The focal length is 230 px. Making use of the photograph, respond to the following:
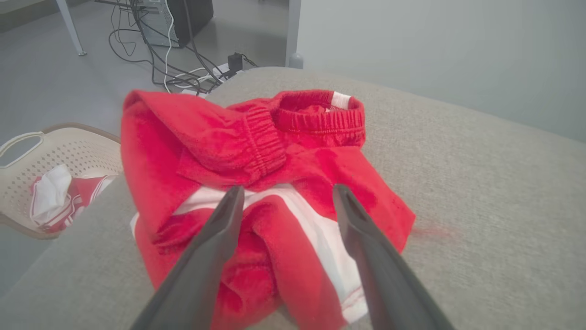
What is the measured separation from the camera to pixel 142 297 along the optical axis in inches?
5.08

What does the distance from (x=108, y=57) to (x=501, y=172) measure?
5.077 feet

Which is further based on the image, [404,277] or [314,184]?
[314,184]

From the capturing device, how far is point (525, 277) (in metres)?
0.138

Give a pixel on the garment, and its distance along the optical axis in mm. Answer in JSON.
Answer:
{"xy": [293, 156], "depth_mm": 143}

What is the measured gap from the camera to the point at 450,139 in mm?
232

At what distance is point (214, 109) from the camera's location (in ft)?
0.480

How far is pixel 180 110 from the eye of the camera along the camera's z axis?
133 mm

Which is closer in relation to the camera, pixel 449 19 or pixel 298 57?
pixel 449 19

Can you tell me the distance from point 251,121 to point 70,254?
0.156 meters

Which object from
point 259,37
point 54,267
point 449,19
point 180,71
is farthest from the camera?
point 259,37

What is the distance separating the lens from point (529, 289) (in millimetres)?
134

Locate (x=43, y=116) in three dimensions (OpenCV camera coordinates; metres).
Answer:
(-0.943, -0.166, 0.819)

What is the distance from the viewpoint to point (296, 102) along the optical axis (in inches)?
7.99

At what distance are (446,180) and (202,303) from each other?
0.671ft

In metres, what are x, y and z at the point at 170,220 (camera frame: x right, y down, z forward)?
(-0.066, 0.033, 0.122)

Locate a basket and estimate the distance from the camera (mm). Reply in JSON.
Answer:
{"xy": [78, 146], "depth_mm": 528}

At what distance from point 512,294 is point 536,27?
0.508m

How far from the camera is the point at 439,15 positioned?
1.367 feet
